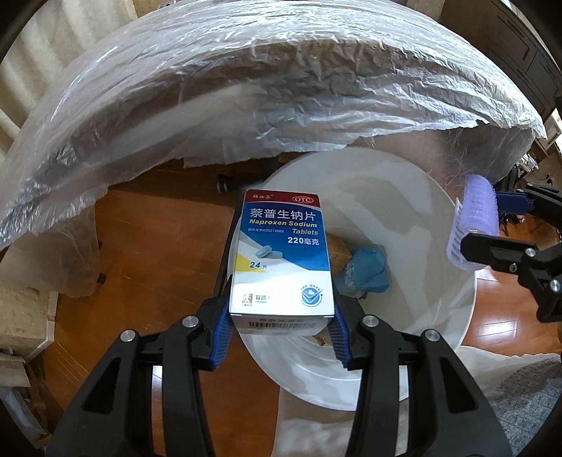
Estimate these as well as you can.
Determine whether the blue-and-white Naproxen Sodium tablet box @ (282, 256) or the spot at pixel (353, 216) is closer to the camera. the blue-and-white Naproxen Sodium tablet box @ (282, 256)
